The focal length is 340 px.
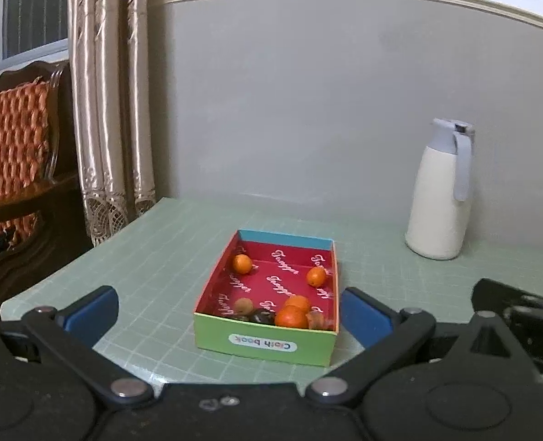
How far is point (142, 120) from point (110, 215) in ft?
0.80

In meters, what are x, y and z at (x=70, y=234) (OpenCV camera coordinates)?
(-0.543, 0.043, 0.813)

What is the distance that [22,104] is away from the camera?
756 mm

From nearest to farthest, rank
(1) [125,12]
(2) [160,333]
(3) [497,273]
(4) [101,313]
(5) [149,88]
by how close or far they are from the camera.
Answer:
(4) [101,313], (2) [160,333], (3) [497,273], (1) [125,12], (5) [149,88]

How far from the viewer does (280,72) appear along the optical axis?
2.311ft

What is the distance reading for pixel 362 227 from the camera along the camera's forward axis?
2.422 ft

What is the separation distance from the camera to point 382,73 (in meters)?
0.65

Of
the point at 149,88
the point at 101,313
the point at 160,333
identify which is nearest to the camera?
the point at 101,313

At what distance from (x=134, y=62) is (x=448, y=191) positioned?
714 mm

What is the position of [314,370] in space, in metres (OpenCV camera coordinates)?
(0.051, 0.169, 0.359)

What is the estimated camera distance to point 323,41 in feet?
2.15

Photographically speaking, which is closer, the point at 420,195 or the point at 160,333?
the point at 160,333

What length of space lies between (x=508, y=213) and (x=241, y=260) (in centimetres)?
63.0

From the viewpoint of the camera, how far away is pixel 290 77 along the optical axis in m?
0.70

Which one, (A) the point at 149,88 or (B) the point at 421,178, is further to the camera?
(A) the point at 149,88

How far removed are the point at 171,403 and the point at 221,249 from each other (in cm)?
56.6

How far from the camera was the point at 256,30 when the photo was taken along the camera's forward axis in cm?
68.1

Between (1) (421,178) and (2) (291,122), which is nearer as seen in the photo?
(1) (421,178)

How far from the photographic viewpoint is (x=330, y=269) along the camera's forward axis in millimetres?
534

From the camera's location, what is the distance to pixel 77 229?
83.1 cm

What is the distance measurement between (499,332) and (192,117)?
0.81m

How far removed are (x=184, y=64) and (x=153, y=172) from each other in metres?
0.30

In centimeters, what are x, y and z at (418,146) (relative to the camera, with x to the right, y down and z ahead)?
(32.2, -15.5, 68.2)
